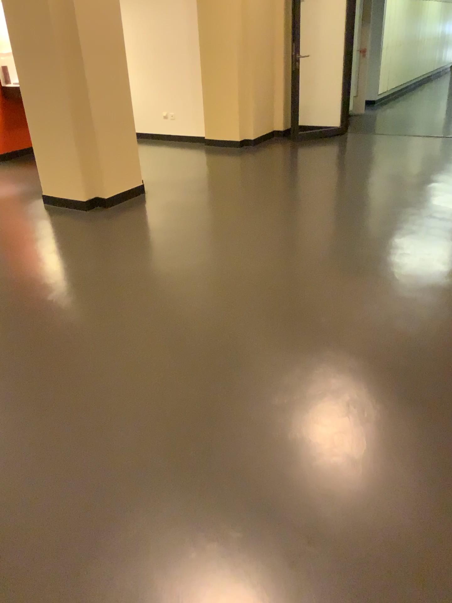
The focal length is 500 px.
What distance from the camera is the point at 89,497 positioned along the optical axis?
172cm

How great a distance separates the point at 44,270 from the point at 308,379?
2.10m

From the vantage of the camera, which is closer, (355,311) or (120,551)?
(120,551)

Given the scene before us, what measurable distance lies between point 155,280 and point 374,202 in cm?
225

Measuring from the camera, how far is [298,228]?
12.9 feet

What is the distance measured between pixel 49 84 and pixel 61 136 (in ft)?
1.40

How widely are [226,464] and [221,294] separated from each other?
1.35m

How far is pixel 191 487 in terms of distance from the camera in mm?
1734

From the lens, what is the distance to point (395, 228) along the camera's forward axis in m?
3.83

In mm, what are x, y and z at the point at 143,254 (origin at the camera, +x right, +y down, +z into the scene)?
(-594, -296, 3619)

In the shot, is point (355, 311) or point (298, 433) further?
point (355, 311)

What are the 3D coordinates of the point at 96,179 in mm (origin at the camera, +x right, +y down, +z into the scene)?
(-1171, -1056, 4516)

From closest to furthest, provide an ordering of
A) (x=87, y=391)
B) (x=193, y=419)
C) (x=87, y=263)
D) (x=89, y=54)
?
(x=193, y=419) → (x=87, y=391) → (x=87, y=263) → (x=89, y=54)

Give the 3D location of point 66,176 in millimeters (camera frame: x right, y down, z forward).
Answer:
(-1463, -1087, 4559)

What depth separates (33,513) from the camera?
1.67 meters

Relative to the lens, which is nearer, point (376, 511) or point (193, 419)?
point (376, 511)

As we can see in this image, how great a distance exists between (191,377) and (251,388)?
0.30 metres

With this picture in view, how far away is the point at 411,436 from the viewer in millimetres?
1896

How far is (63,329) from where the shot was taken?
9.00 feet

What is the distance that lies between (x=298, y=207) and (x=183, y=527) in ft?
10.8

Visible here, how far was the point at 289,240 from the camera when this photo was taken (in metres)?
3.72

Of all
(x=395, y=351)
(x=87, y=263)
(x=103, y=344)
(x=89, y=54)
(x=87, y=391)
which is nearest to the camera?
(x=87, y=391)

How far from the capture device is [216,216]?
14.0ft
